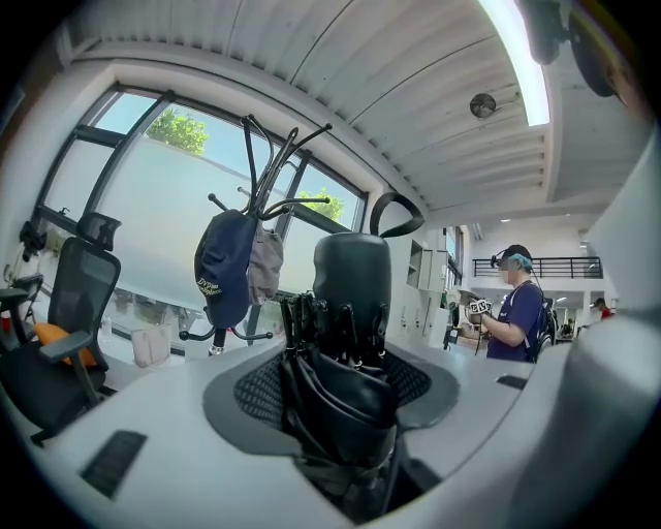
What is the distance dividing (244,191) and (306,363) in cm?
60.9

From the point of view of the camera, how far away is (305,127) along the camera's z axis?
1.152m

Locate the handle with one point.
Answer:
(416, 221)

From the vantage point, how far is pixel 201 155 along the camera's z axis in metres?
0.957

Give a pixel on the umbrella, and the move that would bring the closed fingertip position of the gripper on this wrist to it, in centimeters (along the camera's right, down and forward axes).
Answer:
(340, 393), offset (-0.2, 2.2, -3.5)

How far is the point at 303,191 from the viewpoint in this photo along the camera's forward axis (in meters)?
1.494

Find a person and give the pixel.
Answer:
(518,310)

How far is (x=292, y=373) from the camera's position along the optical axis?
0.278 feet

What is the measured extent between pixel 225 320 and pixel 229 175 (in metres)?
1.360

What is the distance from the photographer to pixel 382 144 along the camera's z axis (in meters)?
1.437

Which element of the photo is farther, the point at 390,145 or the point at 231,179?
the point at 390,145

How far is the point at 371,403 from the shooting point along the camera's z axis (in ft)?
0.232

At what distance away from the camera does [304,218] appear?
145.0cm

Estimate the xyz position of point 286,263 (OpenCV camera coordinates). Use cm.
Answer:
(-39.8, 0.0, 138.4)

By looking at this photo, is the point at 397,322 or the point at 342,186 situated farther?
the point at 342,186

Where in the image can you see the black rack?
(259, 170)

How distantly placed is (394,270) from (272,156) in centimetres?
123.0

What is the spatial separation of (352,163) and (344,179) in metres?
0.257

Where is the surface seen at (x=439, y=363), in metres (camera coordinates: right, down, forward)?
(0.056, 0.051, 0.063)

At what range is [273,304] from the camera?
1296mm

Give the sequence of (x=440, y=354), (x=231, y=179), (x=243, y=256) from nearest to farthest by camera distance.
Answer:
(x=440, y=354), (x=243, y=256), (x=231, y=179)
